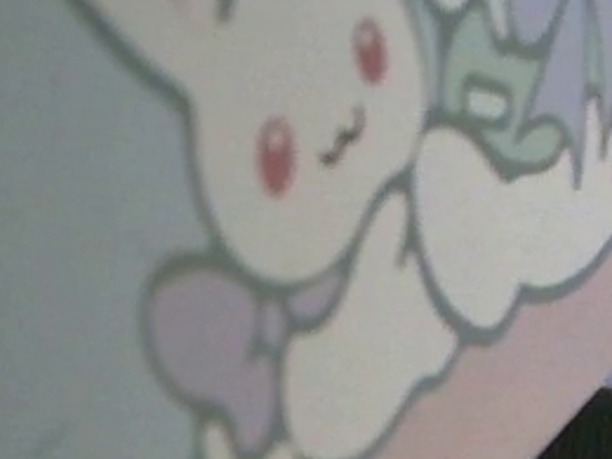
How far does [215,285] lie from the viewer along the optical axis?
0.181ft

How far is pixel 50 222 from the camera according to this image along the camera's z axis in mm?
47

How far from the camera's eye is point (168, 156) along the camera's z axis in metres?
0.052

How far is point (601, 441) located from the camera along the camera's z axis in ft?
1.516

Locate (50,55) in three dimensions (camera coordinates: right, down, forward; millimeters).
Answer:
(-13, -9, 46)

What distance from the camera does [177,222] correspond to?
5.3 centimetres

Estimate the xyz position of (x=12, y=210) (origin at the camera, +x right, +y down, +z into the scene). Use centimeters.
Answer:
(-1.5, -0.1, 4.5)

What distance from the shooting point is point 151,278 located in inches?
2.03

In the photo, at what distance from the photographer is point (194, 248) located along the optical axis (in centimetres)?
5.4

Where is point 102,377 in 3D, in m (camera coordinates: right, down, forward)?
(-0.011, 0.008, 0.049)

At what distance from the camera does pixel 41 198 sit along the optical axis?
1.81 inches

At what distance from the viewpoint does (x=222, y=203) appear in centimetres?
5.5
